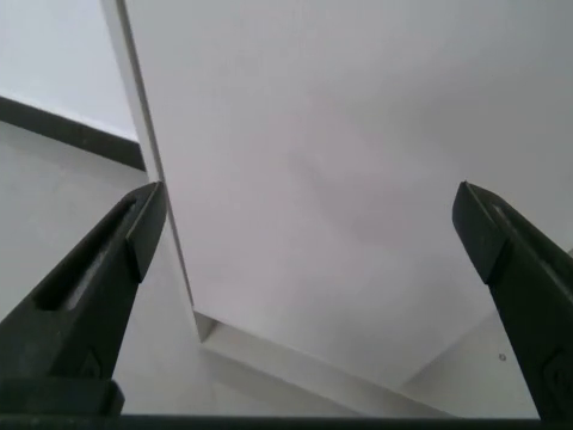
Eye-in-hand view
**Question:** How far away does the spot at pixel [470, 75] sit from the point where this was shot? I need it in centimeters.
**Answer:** 15.9

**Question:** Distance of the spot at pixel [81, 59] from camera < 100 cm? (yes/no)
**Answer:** Yes.

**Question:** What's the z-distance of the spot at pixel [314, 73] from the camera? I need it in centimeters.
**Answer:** 18.0

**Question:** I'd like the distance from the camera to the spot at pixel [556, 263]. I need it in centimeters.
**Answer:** 9.1

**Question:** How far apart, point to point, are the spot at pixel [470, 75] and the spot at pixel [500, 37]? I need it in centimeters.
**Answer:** 1.7

